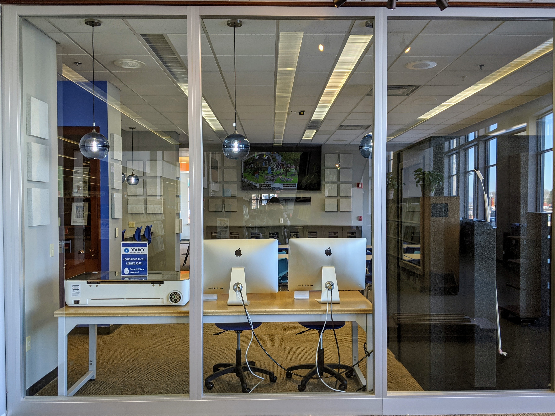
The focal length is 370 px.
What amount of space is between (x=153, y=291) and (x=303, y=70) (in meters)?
2.16

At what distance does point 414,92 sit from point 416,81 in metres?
0.08

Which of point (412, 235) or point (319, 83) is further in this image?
point (319, 83)

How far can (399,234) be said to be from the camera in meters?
2.49

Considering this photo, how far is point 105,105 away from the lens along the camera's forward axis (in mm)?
3160

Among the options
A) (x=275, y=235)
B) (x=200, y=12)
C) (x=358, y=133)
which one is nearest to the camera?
(x=200, y=12)

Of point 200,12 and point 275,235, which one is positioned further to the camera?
point 275,235

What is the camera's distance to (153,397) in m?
2.45

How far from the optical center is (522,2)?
2.37m

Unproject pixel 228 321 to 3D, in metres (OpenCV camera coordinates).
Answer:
(-0.33, 0.77, 2.52)

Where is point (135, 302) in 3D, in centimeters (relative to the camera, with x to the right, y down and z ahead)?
(-96, 64, 253)

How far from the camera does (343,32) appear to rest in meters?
2.59

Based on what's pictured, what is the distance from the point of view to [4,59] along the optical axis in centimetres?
239

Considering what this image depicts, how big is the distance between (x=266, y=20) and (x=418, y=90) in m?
1.13

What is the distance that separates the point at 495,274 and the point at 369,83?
5.10 ft

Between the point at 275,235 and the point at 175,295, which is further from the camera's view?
the point at 275,235

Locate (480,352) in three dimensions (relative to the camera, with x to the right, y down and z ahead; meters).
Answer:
(1.39, 0.99, 2.52)

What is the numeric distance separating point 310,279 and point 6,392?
6.86 ft

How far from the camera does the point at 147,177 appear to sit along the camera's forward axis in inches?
118

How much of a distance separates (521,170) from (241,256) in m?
1.98

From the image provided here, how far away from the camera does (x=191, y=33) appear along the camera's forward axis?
2.40 metres

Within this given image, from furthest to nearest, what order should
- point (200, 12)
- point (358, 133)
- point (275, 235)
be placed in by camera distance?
point (275, 235) > point (358, 133) > point (200, 12)

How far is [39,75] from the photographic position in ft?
8.62
